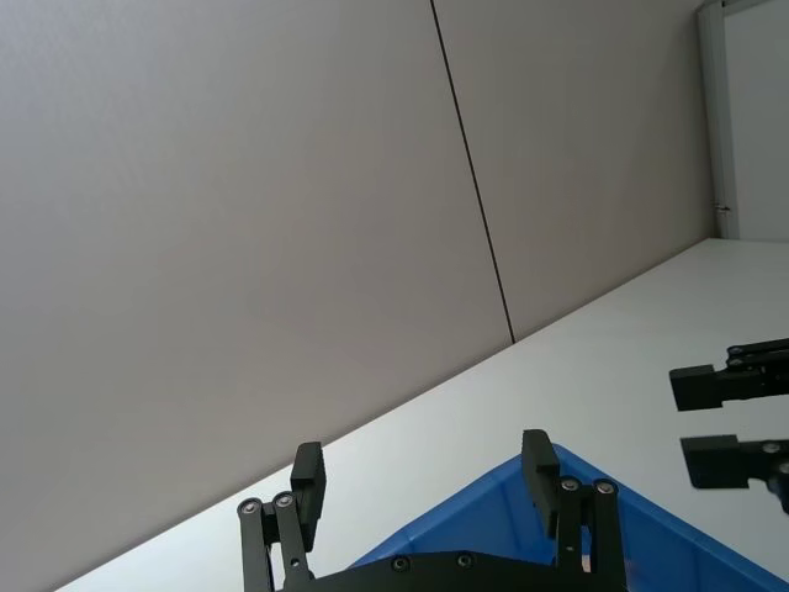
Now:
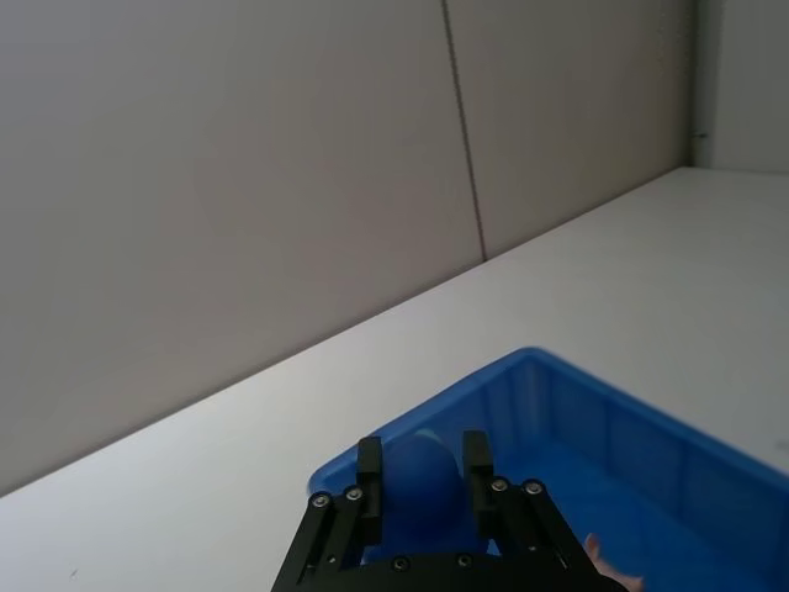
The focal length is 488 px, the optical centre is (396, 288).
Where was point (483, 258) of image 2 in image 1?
[512, 339]
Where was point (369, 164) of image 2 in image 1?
[396, 260]
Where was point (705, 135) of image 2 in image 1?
[728, 208]
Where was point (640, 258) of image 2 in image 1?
[667, 337]
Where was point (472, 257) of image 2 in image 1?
[501, 338]
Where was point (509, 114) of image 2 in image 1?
[528, 204]
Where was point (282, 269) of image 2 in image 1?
[319, 361]
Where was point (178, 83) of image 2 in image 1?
[226, 205]
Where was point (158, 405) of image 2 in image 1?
[204, 493]
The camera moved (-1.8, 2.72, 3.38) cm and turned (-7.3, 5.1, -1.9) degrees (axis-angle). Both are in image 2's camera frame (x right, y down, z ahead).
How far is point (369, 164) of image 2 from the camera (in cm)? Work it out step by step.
Same point in image 1: (396, 260)
Lens distortion: small
Without the rotation = (396, 260) rotated by (7.3, -5.1, 1.9) degrees = (354, 196)
Shift in y = 196 − 164 = 32 px
Pixels from centre = 196 − 288 = -92 px
Depth = (focal length × move down − pixels from centre × move ahead) ÷ shift = (488 × 2.72 − (-92) × 3.38) ÷ 32 = (1327.36 − (-310.96)) ÷ 32 = 1638.32 ÷ 32 = 51.2 cm
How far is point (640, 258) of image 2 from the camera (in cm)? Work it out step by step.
Same point in image 1: (667, 337)
Lens distortion: small
Without the rotation = (667, 337) rotated by (7.3, -5.1, 1.9) degrees = (611, 282)
Shift in x = 611 − 640 = -29 px
Pixels from centre = 611 − 396 = 215 px
Depth = (focal length × move right − pixels from centre × move ahead) ÷ shift = (488 × (-1.8) − 215 × 3.38) ÷ (-29) = (-878.4 − 726.7) ÷ (-29) = -1605.1 ÷ (-29) = 55.3 cm
